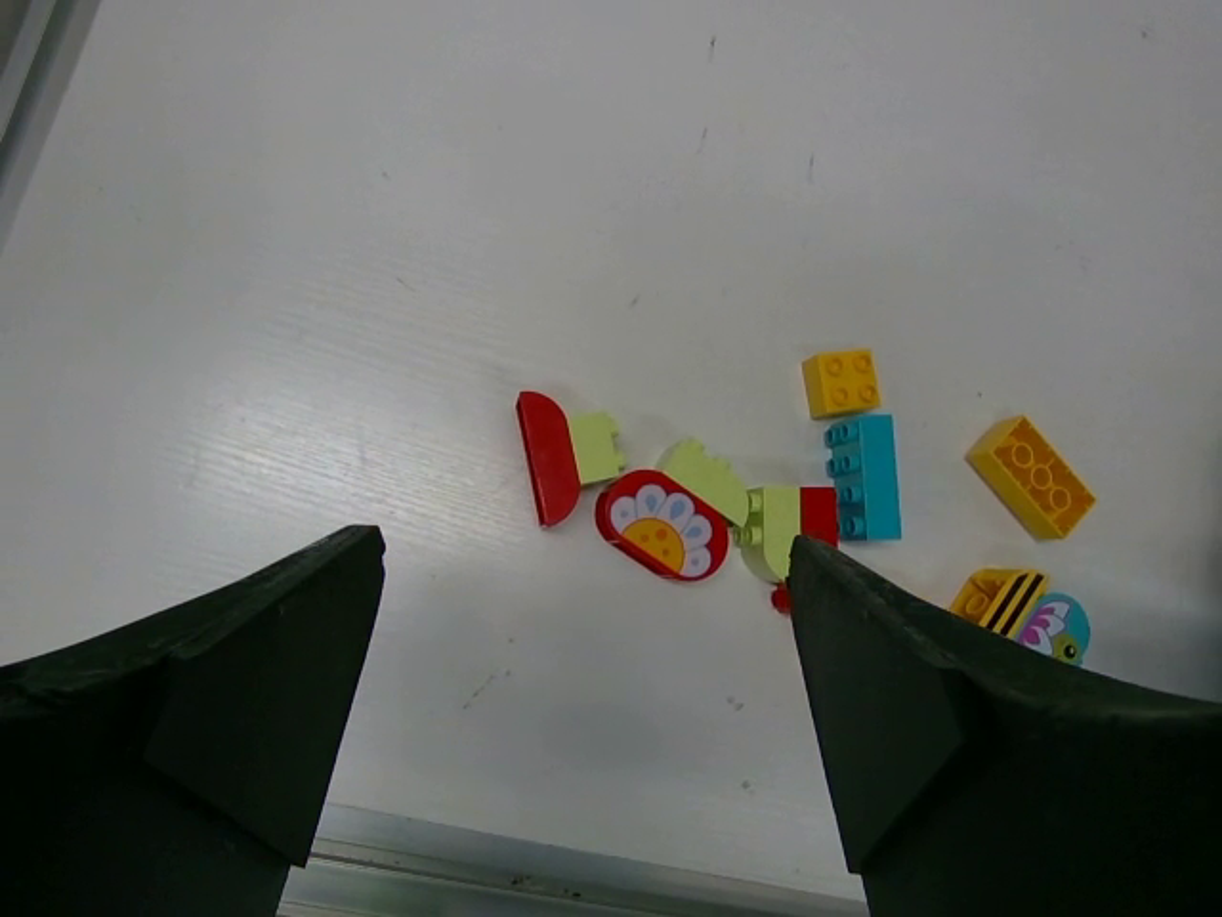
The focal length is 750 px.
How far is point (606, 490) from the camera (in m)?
0.357
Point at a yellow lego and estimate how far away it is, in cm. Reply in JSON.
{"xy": [1012, 457], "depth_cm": 40.0}
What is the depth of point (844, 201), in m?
0.421
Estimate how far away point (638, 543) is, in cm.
34.5
